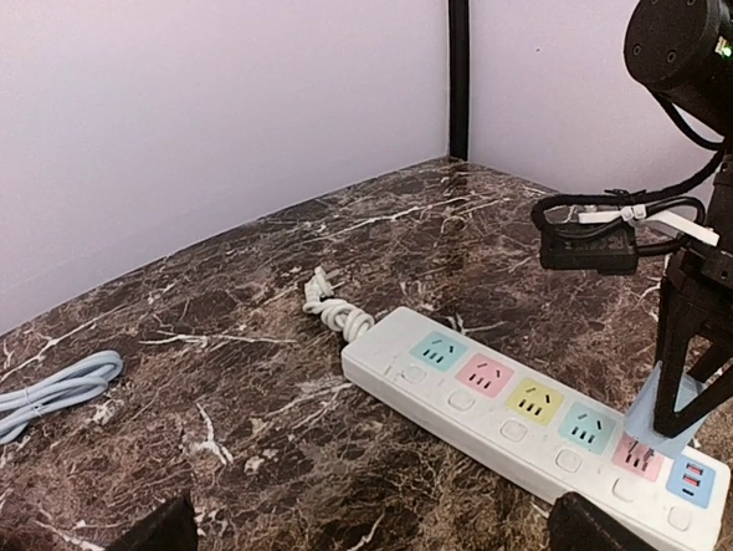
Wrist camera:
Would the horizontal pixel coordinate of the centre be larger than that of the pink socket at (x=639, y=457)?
No.
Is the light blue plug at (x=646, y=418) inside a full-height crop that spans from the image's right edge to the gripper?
Yes.
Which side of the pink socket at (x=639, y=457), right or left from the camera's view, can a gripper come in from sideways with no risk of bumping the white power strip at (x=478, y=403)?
Right.
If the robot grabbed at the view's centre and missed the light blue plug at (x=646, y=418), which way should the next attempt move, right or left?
Right.
